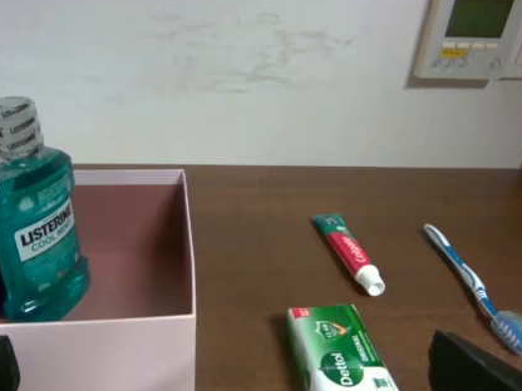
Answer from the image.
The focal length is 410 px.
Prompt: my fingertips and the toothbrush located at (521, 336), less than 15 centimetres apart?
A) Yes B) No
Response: B)

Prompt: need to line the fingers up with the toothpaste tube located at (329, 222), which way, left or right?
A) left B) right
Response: B)

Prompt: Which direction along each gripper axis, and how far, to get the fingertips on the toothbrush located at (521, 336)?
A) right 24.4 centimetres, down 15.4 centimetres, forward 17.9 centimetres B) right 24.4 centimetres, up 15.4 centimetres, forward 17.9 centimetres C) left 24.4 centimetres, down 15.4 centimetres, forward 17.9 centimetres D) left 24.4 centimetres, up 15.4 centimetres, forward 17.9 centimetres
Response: A)

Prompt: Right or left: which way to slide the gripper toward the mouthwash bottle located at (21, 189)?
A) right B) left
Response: B)

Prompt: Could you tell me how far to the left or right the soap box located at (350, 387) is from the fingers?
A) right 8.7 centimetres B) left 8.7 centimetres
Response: A)

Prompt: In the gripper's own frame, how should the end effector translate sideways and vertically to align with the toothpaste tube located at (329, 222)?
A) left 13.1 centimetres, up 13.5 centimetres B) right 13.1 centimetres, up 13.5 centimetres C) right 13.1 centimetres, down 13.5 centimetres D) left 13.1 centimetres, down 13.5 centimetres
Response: C)

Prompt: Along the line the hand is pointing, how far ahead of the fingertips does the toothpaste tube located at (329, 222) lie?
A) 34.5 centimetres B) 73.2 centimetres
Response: A)

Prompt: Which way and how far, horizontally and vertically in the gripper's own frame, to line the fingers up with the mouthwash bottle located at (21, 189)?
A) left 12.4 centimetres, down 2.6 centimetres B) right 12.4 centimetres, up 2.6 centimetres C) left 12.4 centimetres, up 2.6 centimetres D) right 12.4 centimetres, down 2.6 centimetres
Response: A)

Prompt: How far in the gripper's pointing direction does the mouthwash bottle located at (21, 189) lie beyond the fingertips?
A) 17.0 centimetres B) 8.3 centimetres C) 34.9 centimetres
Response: A)

